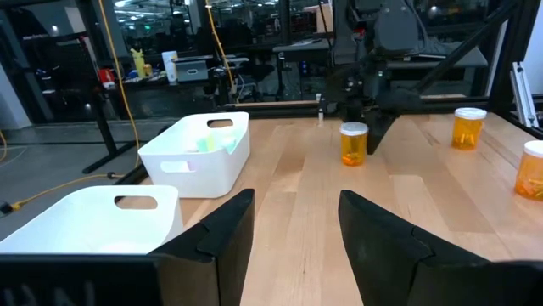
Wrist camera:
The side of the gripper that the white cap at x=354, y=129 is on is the right.
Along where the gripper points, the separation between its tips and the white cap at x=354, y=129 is 36.1 centimeters.
